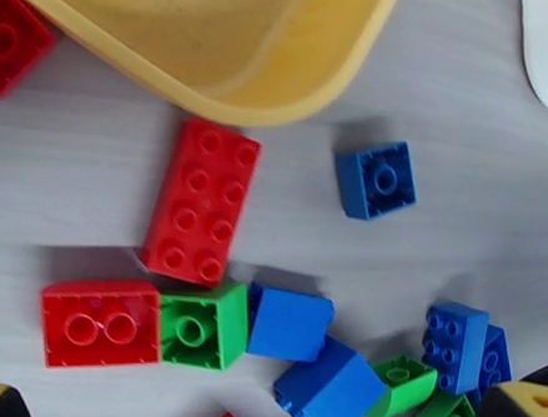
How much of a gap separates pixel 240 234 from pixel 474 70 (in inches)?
7.12

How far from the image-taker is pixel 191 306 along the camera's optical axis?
8.53 inches

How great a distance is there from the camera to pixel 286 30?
0.23 m

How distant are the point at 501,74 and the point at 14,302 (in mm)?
310

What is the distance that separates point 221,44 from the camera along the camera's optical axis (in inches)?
8.83

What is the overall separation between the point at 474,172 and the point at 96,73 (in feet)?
0.74

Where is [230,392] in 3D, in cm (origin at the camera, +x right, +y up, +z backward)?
(-2.0, -9.0, -24.5)

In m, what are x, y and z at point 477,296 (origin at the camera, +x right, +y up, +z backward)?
(0.132, -0.058, -0.317)

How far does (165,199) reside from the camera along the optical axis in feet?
0.69

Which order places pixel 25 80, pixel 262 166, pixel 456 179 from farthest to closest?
pixel 456 179 > pixel 262 166 > pixel 25 80

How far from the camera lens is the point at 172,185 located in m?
0.20

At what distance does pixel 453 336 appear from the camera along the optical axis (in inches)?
10.94

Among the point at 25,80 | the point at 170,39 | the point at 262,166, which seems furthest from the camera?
the point at 262,166

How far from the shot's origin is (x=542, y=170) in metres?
0.34

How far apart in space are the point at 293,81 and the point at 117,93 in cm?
7.4

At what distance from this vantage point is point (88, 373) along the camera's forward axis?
0.700 ft

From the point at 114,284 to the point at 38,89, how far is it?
0.281 ft

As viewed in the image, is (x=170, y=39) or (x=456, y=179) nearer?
(x=170, y=39)

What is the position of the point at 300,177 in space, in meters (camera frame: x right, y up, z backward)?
(0.013, 0.015, -0.251)

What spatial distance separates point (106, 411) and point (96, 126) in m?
0.13

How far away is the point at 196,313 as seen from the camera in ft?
0.70

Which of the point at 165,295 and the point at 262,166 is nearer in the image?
the point at 165,295
